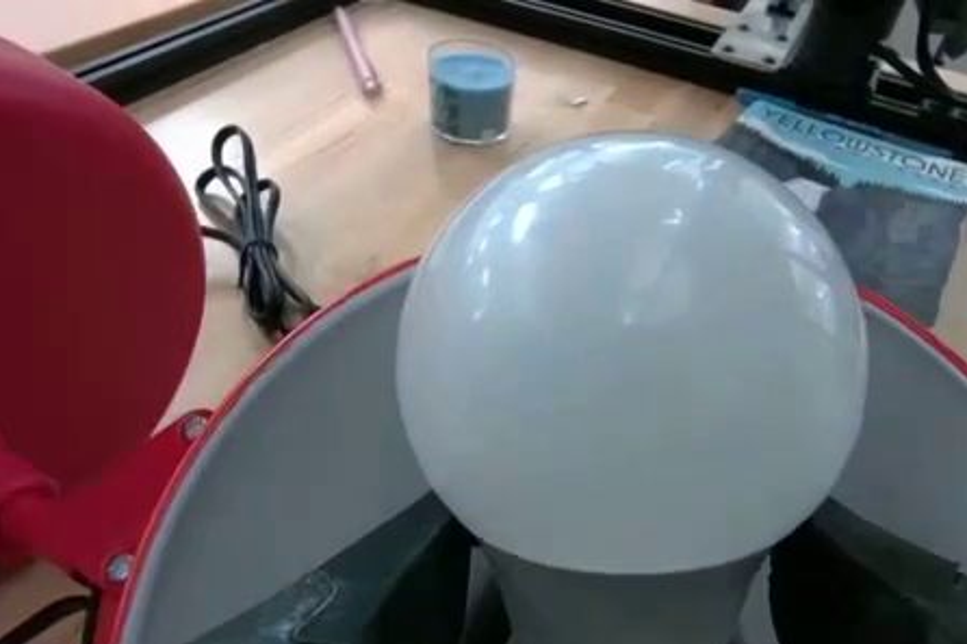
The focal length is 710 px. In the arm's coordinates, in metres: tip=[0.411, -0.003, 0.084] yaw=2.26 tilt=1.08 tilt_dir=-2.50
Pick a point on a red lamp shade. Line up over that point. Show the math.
Red lamp shade: pixel (946, 454)
Going straight down, the gripper lands at: (623, 518)
Error right in the picture ~ 0.054 m
Error up in the picture ~ 0.012 m
Picture right, in the arm's axes = (cos(yaw), sin(yaw)) = (cos(2.26), sin(2.26)) = (-0.636, 0.772)
Picture up, in the arm's axes = (-sin(yaw), cos(yaw)) = (-0.772, -0.636)
Move = error right * picture right + error up * picture up = 0.054 * (-0.636, 0.772) + 0.012 * (-0.772, -0.636) = (-0.044, 0.034) m
New position = tip + move = (0.411, -0.003) + (-0.044, 0.034) = (0.367, 0.031) m
Length of the move = sqrt((-0.044)**2 + 0.034**2) = 0.056 m
Lined up before the move (within 0.02 m)? 0.056 >= 0.02, so no
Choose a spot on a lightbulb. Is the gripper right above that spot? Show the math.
Lightbulb: pixel (632, 371)
Going straight down, the gripper lands at: (623, 518)
Error right in the picture ~ -0.008 m
Error up in the picture ~ -0.013 m (as if seen from straight overhead; perspective puts the point's pixel above the landing spot)
Picture right, in the arm's axes = (cos(yaw), sin(yaw)) = (cos(2.26), sin(2.26)) = (-0.636, 0.772)
Picture up, in the arm's axes = (-sin(yaw), cos(yaw)) = (-0.772, -0.636)
Move = error right * picture right + error up * picture up = -0.008 * (-0.636, 0.772) + (-0.013) * (-0.772, -0.636) = (0.015, 0.002) m
New position = tip + move = (0.411, -0.003) + (0.015, 0.002) = (0.426, -0.001) m
Length of the move = sqrt(0.015**2 + 0.002**2) = 0.015 m
Lined up (within 0.02 m)? 0.015 < 0.02, so yes
